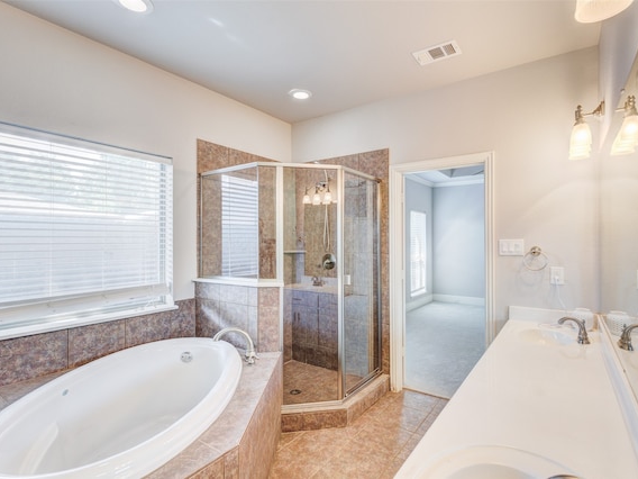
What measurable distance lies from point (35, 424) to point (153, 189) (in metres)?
1.57

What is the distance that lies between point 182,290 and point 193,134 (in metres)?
1.31

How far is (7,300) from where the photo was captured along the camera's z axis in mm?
1873

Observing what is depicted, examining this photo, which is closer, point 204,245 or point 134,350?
point 134,350

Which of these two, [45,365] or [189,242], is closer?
[45,365]

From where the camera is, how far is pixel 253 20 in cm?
194

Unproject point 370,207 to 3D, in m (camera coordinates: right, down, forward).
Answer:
(0.49, -0.30, 2.98)

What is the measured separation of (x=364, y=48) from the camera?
85.8 inches

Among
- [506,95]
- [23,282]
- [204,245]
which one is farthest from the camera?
[204,245]

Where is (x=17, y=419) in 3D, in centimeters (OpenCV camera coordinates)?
(-134, 80, 149)

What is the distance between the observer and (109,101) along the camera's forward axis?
2.25 metres

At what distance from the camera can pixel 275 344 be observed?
245 cm

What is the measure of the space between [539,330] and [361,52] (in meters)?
2.21

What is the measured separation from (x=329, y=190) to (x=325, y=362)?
1.56 metres

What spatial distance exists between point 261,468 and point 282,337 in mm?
978

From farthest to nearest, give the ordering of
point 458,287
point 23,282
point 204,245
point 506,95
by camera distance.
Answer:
point 458,287
point 204,245
point 506,95
point 23,282

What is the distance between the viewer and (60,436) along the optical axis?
1.66 metres

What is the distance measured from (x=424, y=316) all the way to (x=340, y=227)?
3827 mm

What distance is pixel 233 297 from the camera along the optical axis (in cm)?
255

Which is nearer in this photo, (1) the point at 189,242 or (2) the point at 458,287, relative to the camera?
(1) the point at 189,242

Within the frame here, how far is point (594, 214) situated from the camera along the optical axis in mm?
1986

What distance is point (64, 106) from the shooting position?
2069mm

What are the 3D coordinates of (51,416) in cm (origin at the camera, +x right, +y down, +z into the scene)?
(-133, 89, 166)
